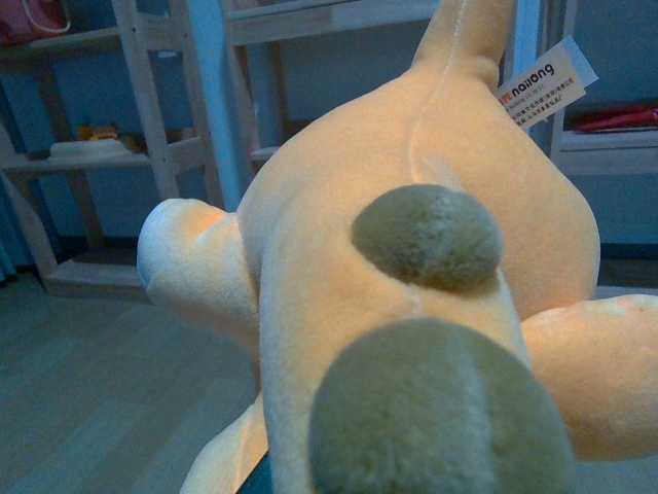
> How far apart are pixel (x=610, y=399) and the plush toy seen at (x=411, y=257) in real space, point to point?
Approx. 0.065 m.
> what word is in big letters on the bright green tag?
the tag is white, not green, and it says nailong
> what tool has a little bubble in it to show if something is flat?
a spirit level
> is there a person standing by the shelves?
no, there's nobody by the shelves.
> For this image, is pixel (x=610, y=399) less than 0.16 m away from the camera? (Y/N)
Y.
> How much distance separates the camera from the paw seen at (x=426, y=236)?
Approx. 0.061 m.
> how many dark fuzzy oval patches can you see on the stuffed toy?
there are two dark fuzzy oval patches.
